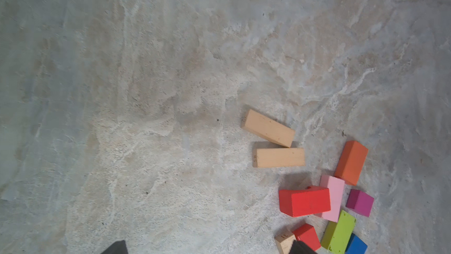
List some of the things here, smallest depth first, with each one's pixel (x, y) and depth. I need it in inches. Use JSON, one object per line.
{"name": "red rectangular block", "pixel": [313, 200], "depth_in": 9.3}
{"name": "natural wooden block", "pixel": [258, 124], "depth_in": 9.5}
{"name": "natural wooden block", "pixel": [272, 157], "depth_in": 9.6}
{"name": "orange block", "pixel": [306, 233], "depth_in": 9.8}
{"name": "pink block", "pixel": [335, 185], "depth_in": 10.3}
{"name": "orange block", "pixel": [349, 168], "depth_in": 10.5}
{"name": "pink block", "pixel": [359, 201], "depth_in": 10.6}

